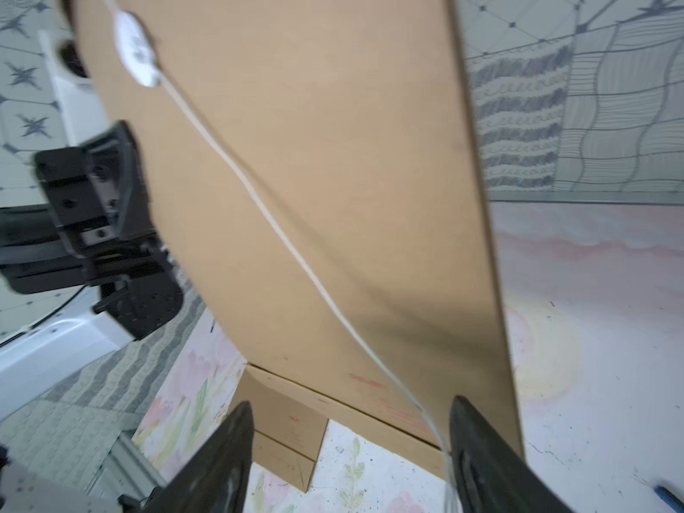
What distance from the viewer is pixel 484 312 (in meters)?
0.087

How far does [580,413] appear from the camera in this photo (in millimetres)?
373

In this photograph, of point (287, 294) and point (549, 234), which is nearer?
point (287, 294)

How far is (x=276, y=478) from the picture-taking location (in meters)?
0.507

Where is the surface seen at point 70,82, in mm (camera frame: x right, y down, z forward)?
(-190, -114, 203)

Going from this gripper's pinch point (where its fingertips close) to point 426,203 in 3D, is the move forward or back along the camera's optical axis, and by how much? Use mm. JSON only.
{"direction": "back", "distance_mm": 17}

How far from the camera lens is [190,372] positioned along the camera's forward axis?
0.730m

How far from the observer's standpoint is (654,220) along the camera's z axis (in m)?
0.439

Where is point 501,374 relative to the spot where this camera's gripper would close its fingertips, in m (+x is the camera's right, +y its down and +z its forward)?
(0.052, -0.011, 0.002)

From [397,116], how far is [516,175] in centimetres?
59.4

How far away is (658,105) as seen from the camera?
0.374 metres

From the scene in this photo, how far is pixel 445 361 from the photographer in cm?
11.2

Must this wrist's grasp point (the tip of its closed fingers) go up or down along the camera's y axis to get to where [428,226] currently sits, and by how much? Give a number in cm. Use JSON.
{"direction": "up", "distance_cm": 5.7}

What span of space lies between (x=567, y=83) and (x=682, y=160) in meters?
0.213

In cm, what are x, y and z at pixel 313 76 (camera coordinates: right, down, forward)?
(-0.8, -4.6, 7.9)

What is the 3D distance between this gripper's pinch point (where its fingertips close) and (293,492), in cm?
50.6

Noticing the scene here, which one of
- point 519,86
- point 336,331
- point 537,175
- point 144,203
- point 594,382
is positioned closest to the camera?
point 336,331

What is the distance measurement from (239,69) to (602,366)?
1.721 feet

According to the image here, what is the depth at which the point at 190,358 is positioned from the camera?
0.754m

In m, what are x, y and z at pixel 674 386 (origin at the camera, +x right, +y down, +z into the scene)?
(0.409, 0.148, 0.347)

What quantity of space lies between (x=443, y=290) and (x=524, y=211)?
0.556 m

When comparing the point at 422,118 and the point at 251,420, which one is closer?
the point at 422,118

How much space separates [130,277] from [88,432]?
63.7cm

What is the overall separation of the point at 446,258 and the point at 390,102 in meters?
0.043

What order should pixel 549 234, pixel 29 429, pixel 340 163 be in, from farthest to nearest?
pixel 29 429 > pixel 549 234 > pixel 340 163

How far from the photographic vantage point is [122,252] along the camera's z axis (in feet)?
0.918

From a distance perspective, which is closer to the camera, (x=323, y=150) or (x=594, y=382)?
(x=323, y=150)
